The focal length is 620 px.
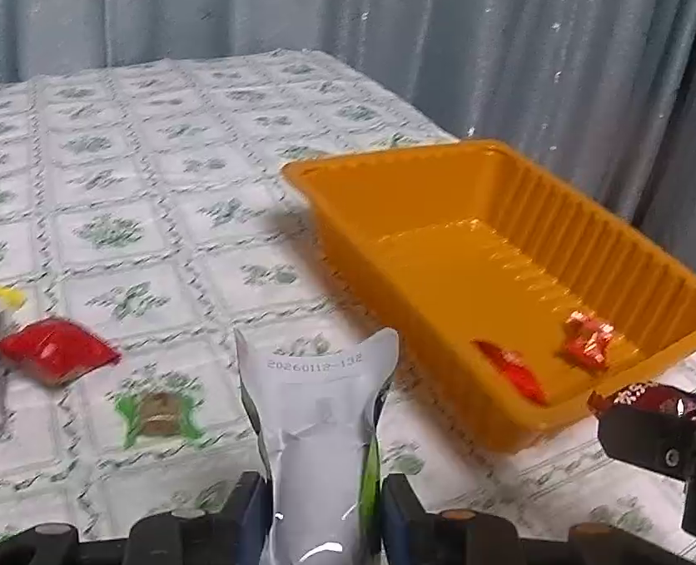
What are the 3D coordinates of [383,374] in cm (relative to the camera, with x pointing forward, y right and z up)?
(16.7, 1.0, -2.5)

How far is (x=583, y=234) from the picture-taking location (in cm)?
45.1

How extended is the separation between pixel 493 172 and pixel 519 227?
54 mm

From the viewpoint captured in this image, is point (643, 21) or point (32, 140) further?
point (643, 21)

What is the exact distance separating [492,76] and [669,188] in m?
0.551

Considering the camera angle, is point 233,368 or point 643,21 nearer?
point 233,368

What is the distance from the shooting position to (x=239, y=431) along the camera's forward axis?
1.037ft

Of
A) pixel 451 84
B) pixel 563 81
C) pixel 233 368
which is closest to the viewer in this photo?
pixel 233 368

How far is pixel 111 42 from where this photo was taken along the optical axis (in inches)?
31.23

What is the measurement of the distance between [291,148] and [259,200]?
0.113 meters

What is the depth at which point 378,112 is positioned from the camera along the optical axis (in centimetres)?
70.2

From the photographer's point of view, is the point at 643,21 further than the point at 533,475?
Yes

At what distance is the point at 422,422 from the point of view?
1.108 feet

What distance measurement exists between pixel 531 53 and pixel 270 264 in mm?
1021

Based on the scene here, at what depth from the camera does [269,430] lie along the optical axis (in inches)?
5.90

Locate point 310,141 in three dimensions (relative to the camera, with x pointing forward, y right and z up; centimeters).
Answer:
(61.7, -3.8, 14.2)

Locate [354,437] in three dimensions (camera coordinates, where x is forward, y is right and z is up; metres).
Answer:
(0.150, 0.002, -0.038)

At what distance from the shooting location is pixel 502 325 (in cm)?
41.9

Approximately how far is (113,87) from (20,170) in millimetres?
241

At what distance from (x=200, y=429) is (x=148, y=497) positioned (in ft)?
0.163

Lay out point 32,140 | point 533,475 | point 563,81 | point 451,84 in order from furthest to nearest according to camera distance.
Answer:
point 563,81 → point 451,84 → point 32,140 → point 533,475

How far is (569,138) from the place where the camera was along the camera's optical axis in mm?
1362

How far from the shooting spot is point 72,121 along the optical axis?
0.613 meters
